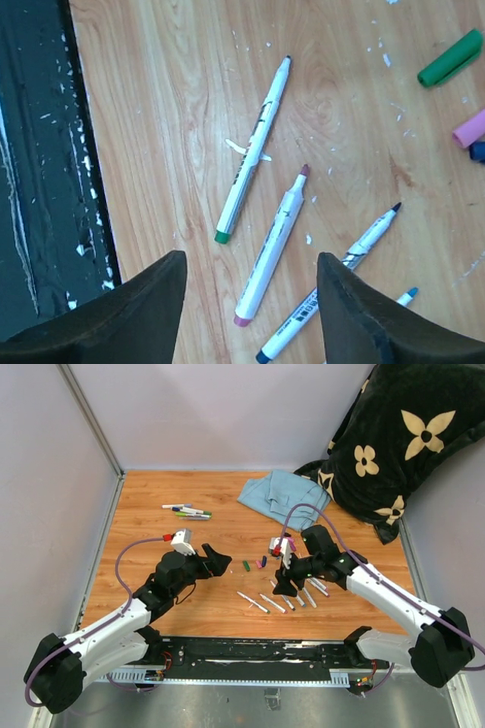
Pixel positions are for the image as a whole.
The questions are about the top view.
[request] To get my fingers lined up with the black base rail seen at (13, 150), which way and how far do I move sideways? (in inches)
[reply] Roughly 7.4 in to the left for the black base rail seen at (13, 150).
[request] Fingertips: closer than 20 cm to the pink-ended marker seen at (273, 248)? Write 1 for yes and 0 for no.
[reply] 1
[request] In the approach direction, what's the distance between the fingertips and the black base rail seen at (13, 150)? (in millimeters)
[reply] 148 mm in the pointing direction.
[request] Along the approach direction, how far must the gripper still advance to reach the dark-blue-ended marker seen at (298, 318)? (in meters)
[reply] 0.030 m or so.
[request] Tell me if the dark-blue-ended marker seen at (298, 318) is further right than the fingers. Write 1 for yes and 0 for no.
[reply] 1
